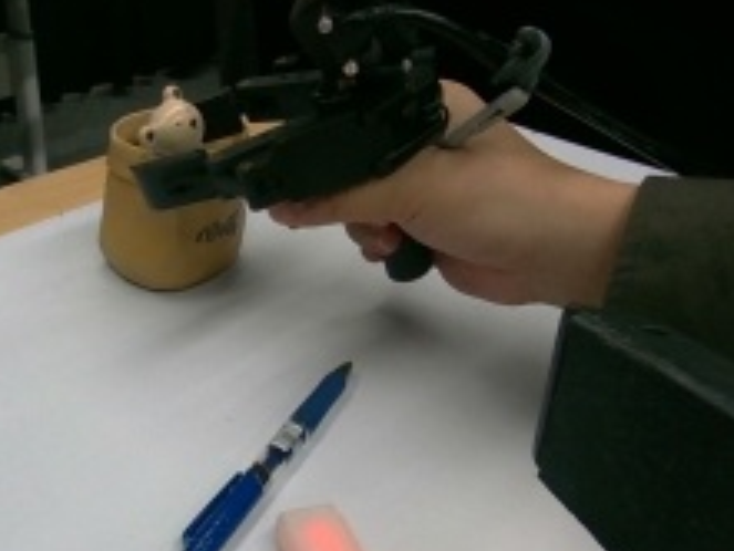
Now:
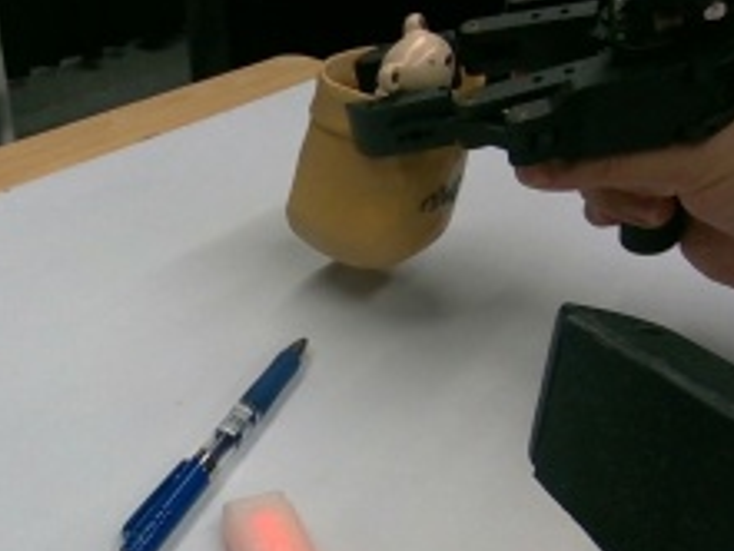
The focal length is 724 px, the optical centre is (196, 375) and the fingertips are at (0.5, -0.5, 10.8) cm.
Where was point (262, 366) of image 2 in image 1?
[310, 387]
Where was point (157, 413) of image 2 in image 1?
[208, 428]
